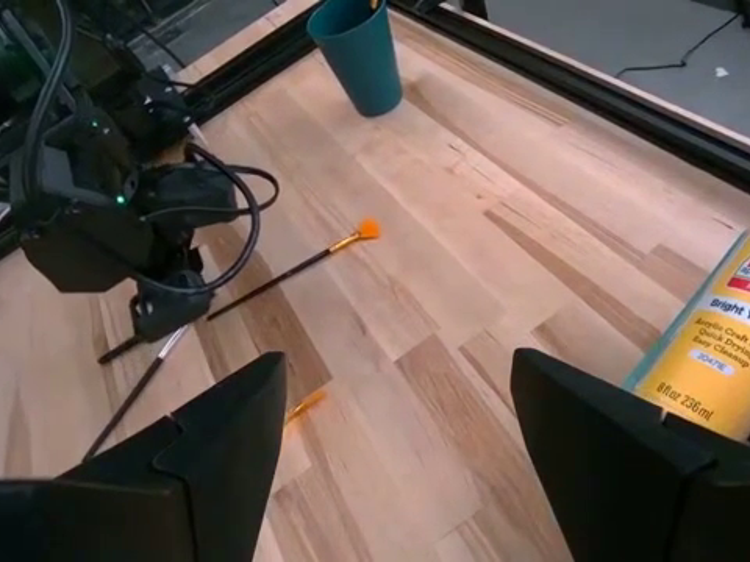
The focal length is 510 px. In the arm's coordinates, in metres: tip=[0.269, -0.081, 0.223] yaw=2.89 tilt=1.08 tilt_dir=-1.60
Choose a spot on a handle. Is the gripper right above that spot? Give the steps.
Handle: pixel (110, 426)
Spot straight below the gripper: (538, 559)
Gap right in the image: about -0.332 m
Gap up in the image: about 0.120 m
Image right, in the arm's axes = (cos(yaw), sin(yaw)) = (cos(2.89), sin(2.89)) = (-0.969, 0.249)
Image up, in the arm's axes = (-sin(yaw), cos(yaw)) = (-0.249, -0.969)
Move = gap right * image right + gap up * image up = -0.332 * (-0.969, 0.249) + 0.120 * (-0.249, -0.969) = (0.292, -0.199) m
New position = tip + move = (0.269, -0.081) + (0.292, -0.199) = (0.561, -0.280) m
Distance to move = sqrt(0.292^2 + (-0.199)^2) = 0.353 m
Lined up (within 0.02 m)? 0.353 >= 0.02, so no
